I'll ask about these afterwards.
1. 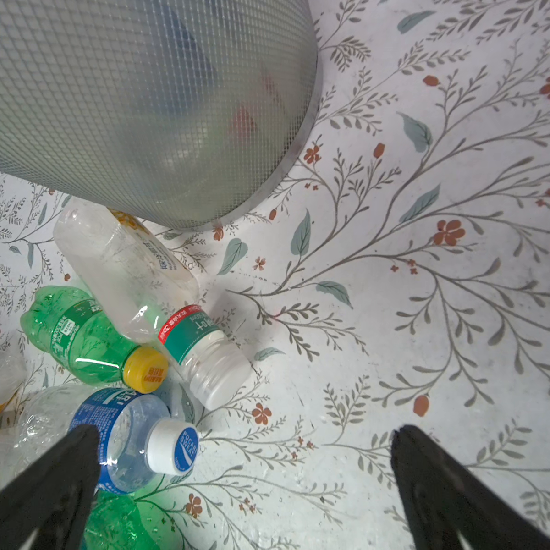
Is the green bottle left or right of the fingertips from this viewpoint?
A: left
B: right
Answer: A: left
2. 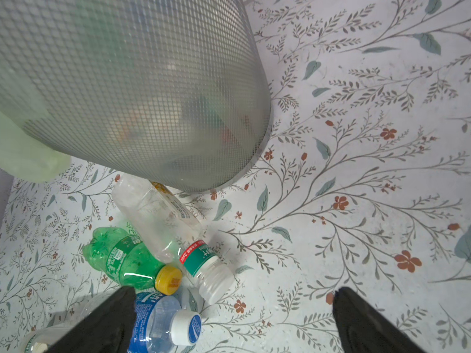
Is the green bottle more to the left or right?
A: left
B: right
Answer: A: left
